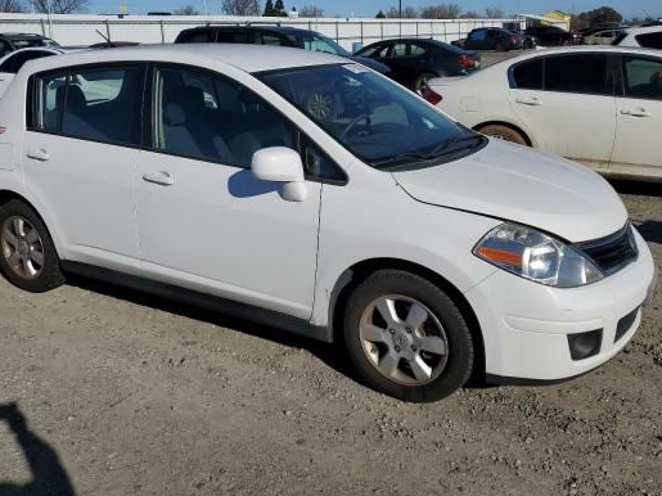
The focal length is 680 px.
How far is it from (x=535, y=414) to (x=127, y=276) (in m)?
2.47

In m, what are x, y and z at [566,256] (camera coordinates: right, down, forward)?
(1.04, 0.04, 3.03)

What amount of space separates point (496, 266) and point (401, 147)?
985 mm

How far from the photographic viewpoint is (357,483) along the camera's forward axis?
2843 millimetres

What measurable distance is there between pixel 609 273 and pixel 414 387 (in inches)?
41.4

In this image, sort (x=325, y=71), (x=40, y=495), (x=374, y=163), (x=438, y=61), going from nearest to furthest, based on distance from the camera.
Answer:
(x=40, y=495) < (x=374, y=163) < (x=325, y=71) < (x=438, y=61)

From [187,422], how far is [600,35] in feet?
124

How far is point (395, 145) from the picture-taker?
3.66m

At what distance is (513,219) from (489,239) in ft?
0.48

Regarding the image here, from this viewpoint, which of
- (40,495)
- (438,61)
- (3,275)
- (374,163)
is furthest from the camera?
(438,61)

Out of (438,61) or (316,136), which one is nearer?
(316,136)

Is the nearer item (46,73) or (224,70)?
(224,70)

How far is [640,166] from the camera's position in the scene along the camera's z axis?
6736mm

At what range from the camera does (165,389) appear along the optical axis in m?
3.56

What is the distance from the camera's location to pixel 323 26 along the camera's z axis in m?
36.6

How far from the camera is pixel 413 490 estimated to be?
281 centimetres

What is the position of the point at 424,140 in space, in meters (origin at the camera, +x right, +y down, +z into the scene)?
(0.53, -0.61, 3.88)

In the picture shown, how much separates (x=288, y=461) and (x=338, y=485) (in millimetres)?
264

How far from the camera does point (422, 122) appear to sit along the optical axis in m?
4.12

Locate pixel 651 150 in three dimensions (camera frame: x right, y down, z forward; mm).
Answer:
(3101, -943, 6647)

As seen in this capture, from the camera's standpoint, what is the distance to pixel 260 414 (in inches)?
131

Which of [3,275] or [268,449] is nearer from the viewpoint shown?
[268,449]

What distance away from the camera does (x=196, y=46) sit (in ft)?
13.6
